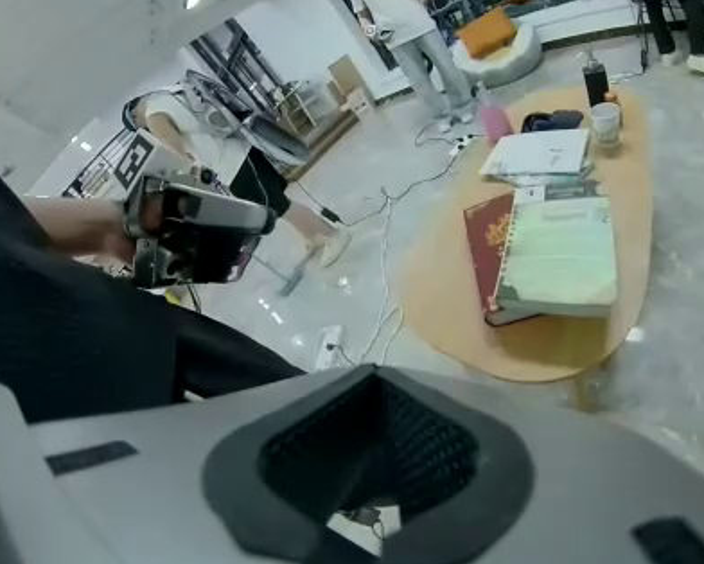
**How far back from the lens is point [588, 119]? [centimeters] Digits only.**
50.3

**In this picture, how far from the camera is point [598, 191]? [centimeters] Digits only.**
32.8

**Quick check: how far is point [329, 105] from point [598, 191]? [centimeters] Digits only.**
511.4

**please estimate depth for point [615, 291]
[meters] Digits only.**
0.256

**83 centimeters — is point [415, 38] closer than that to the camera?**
no

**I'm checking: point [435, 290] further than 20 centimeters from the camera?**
yes

